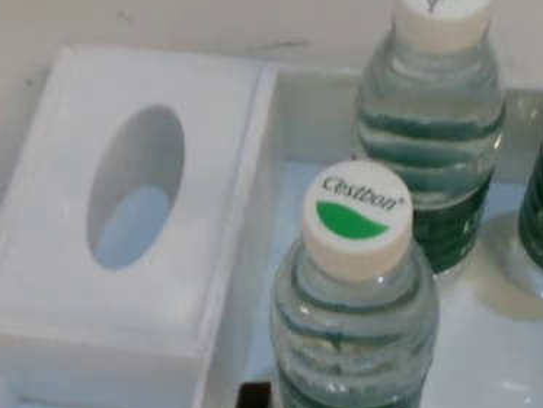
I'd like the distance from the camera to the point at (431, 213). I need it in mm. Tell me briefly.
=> Maybe 360 millimetres.
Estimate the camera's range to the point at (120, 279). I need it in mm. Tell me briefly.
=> Approximately 370 millimetres.
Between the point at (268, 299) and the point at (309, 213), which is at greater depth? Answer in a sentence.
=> It would be the point at (268, 299).
